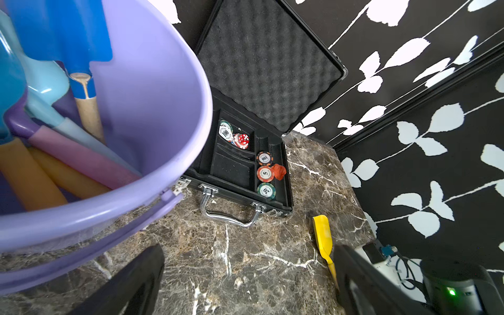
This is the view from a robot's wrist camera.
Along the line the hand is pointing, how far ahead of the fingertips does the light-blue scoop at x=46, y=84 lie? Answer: Roughly 106 millimeters.
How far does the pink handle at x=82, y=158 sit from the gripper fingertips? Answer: Roughly 179 millimeters.
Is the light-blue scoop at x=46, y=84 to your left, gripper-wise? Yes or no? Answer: Yes.
